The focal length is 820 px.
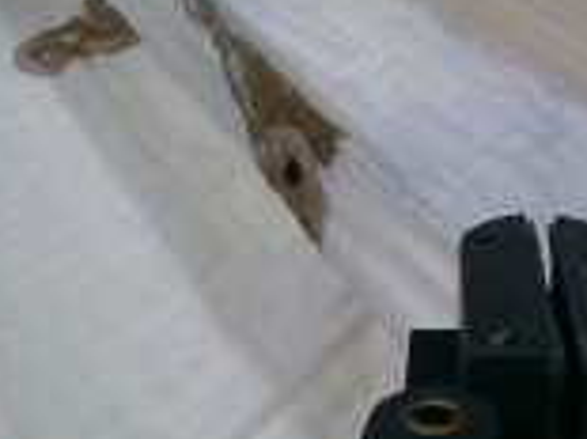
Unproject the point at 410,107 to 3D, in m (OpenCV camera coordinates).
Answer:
(0.034, -0.032, 0.233)

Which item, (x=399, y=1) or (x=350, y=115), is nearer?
(x=350, y=115)

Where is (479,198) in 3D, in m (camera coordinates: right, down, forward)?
(0.046, -0.005, 0.197)

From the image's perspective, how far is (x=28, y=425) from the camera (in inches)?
7.96

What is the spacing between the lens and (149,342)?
208 mm

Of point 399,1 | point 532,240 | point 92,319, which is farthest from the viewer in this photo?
point 399,1

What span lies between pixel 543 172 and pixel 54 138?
14.8 cm

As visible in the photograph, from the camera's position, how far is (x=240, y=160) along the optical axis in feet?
0.785

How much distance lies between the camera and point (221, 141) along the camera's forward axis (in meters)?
0.246

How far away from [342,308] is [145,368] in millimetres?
48

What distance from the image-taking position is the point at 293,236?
21.7 centimetres

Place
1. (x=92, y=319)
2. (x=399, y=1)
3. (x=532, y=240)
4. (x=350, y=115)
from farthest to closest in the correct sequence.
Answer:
(x=399, y=1), (x=350, y=115), (x=92, y=319), (x=532, y=240)

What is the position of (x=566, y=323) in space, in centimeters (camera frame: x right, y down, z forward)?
(2.9, 1.1, 8.3)

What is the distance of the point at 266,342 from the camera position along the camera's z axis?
19.9 cm

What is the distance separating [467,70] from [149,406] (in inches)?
4.97

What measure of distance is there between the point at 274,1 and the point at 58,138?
82mm

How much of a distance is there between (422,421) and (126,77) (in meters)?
0.222

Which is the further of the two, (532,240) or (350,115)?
(350,115)

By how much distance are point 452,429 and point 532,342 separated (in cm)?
1.2

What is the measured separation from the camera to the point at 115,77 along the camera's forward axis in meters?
0.276

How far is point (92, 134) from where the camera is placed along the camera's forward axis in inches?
10.27

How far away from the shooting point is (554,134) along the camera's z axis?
0.202m

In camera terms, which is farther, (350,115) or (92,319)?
(350,115)
